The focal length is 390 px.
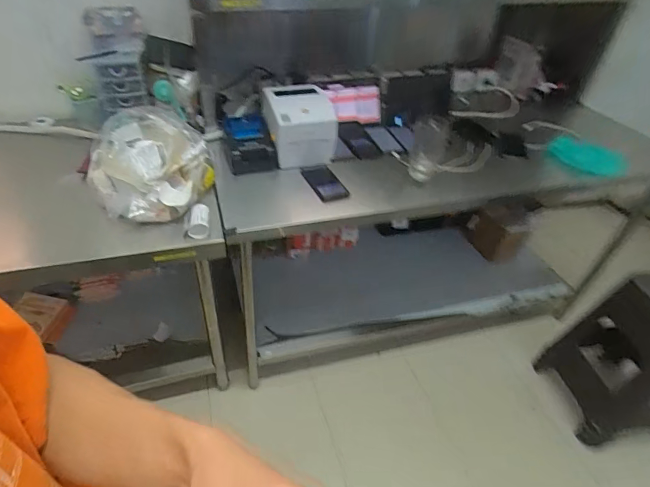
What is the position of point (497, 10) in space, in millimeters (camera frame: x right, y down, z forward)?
(644, -881, 1555)

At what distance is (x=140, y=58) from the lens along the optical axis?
1.168 meters

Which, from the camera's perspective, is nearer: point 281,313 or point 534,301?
point 281,313

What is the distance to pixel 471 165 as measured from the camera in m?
1.283

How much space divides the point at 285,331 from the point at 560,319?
1116mm

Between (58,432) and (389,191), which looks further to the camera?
(389,191)

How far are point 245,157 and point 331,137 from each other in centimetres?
24.7

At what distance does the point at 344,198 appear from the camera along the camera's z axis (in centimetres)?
107.4

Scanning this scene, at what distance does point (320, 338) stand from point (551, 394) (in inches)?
36.60

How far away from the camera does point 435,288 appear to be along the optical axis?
198.7cm

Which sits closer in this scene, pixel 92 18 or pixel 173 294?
pixel 92 18

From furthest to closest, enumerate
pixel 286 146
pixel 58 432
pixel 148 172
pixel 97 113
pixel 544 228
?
pixel 544 228 → pixel 97 113 → pixel 286 146 → pixel 148 172 → pixel 58 432

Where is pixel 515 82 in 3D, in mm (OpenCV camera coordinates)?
(811, -693, 1777)

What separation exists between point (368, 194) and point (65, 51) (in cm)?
104.5

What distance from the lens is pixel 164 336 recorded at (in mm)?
1418

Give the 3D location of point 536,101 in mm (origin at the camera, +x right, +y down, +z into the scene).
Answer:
(926, -632, 1842)

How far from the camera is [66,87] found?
1207 mm

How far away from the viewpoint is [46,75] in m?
1.202

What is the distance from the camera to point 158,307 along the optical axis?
56.95 inches

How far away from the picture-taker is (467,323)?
1.725 meters

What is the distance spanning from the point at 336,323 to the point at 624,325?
1.037 meters

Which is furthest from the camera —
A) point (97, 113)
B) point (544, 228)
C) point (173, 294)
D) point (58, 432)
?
point (544, 228)

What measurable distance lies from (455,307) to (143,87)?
4.672 feet
